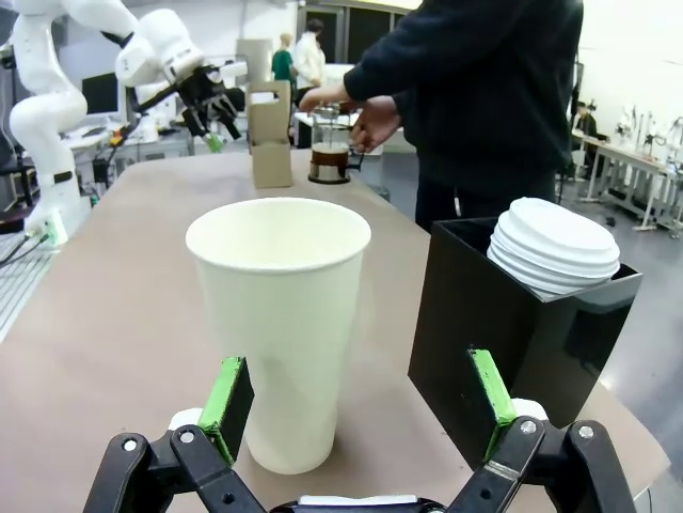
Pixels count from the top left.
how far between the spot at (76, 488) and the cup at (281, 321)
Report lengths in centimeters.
21.2
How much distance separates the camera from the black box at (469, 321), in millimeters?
237
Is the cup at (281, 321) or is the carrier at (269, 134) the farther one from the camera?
carrier
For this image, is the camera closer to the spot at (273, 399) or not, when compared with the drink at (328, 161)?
Yep
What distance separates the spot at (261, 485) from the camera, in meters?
0.224
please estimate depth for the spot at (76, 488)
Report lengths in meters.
0.194
